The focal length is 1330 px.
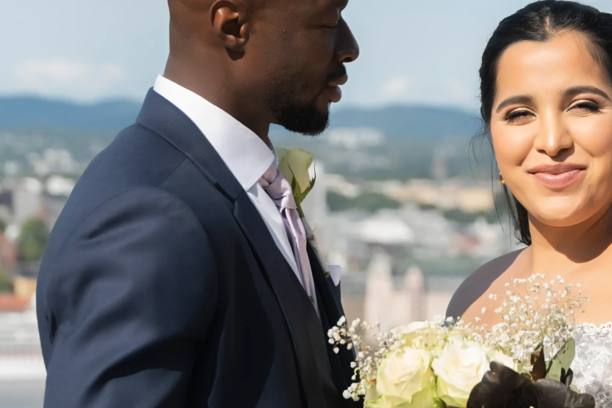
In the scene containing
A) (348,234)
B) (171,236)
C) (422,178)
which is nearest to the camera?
(171,236)

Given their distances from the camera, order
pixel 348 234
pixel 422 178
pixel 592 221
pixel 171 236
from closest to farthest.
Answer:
1. pixel 171 236
2. pixel 592 221
3. pixel 348 234
4. pixel 422 178

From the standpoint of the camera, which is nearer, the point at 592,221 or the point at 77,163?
the point at 592,221

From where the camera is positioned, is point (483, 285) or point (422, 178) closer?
point (483, 285)

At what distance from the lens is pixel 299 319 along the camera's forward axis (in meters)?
1.34

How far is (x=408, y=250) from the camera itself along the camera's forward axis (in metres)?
50.0

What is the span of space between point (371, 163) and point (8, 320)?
3290cm

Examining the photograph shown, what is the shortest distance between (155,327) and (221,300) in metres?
0.10

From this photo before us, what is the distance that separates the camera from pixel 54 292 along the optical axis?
4.02 ft

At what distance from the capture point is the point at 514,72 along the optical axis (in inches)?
62.5

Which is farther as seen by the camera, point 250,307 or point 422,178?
point 422,178

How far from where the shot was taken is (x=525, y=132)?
155cm

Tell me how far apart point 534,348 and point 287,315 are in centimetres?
25

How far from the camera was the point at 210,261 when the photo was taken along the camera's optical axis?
124cm

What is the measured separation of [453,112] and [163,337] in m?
75.7

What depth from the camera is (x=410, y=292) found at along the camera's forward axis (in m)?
38.4

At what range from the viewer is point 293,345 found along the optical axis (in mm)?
1330

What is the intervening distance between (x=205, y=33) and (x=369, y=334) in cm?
35

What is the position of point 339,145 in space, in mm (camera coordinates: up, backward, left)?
(3166, -72493, -1817)

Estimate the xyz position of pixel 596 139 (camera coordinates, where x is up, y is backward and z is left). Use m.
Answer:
(0.08, -1.53, -0.34)

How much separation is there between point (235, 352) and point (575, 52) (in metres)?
0.58

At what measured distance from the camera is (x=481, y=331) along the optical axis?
145 centimetres

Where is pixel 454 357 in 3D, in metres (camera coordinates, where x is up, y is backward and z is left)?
(-0.15, -1.27, -0.14)
